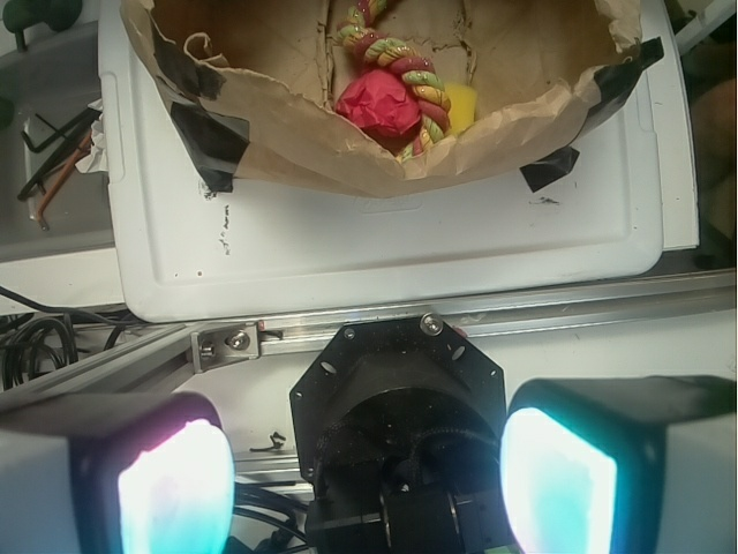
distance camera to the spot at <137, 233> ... 28.5cm.
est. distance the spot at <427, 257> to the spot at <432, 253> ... 0.5cm.
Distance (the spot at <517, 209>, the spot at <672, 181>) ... 12.1cm.
